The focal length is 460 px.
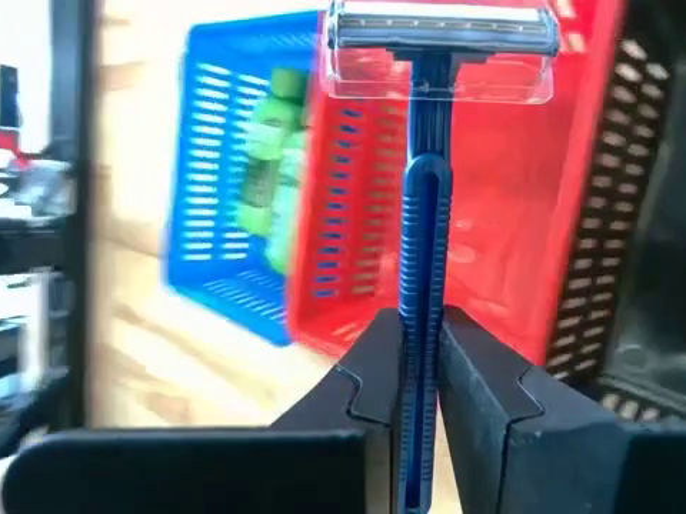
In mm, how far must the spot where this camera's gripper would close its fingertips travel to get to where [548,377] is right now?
40

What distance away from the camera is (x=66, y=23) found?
1.531 ft

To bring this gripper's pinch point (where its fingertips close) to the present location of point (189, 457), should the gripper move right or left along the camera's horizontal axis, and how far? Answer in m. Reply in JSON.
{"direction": "left", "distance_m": 0.031}

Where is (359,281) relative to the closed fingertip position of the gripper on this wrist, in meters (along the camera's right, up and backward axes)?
(-0.011, 0.005, -0.131)

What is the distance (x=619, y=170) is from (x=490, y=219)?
6.7cm

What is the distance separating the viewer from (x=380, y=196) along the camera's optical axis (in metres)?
0.235

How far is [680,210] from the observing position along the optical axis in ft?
0.519

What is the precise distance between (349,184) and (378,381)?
0.521 feet

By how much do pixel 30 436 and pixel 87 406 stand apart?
0.055 m

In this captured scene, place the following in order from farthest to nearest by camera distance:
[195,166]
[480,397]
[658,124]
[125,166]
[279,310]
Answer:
[125,166]
[195,166]
[279,310]
[658,124]
[480,397]

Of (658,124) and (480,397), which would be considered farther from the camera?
(658,124)

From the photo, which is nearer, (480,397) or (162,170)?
(480,397)

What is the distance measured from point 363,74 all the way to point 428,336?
0.171 feet

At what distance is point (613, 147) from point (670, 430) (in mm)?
132

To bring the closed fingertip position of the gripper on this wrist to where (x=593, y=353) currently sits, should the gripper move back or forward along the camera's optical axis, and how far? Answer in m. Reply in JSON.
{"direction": "forward", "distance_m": 0.063}

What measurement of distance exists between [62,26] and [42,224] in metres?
0.194

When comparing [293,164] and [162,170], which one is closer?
[293,164]

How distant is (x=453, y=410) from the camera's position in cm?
8.4

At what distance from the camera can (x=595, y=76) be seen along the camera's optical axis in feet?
0.422

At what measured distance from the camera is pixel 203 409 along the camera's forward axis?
0.375m

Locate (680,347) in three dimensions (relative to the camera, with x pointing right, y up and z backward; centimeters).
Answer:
(12.5, -3.4, -16.0)

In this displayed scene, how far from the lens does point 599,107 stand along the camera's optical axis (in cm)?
12.9

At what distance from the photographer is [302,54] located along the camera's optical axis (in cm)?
24.2

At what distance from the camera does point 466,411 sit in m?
0.077

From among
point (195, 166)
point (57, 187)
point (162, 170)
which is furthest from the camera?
point (57, 187)

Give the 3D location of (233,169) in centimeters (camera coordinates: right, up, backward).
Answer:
(-6.7, 5.5, -29.7)

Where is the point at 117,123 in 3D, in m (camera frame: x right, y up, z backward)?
(-0.205, 0.122, -0.443)
